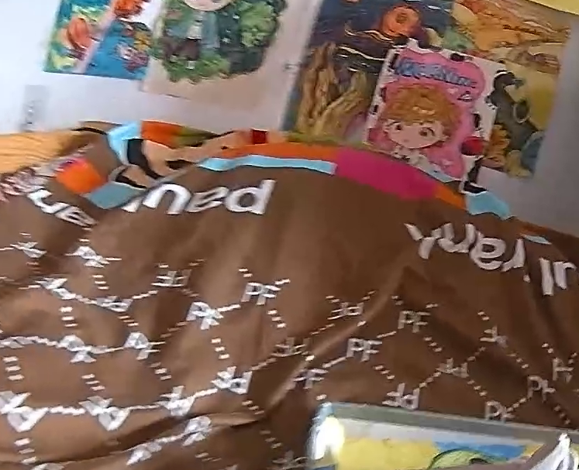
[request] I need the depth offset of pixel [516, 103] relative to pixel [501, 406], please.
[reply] 0.587m
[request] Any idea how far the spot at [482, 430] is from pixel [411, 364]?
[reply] 0.109m
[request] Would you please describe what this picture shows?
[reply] The picture shows brown fabric with a white letter pattern and colourful patches along its top, with several colourful pictures on a pale wall behind it and part of a framed, brightly coloured item at the bottom right.
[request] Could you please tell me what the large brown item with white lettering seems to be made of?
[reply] It seems to be made of fabric.
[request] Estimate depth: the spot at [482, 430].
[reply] 0.510m
